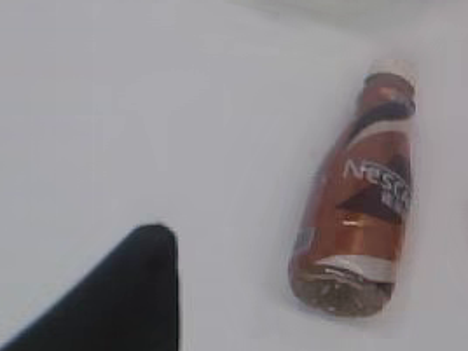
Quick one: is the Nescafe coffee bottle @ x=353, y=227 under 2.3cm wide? no
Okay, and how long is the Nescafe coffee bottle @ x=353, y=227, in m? I'd put the Nescafe coffee bottle @ x=353, y=227 at 0.157m.
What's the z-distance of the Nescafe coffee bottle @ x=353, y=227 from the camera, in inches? 17.9in, roughly.
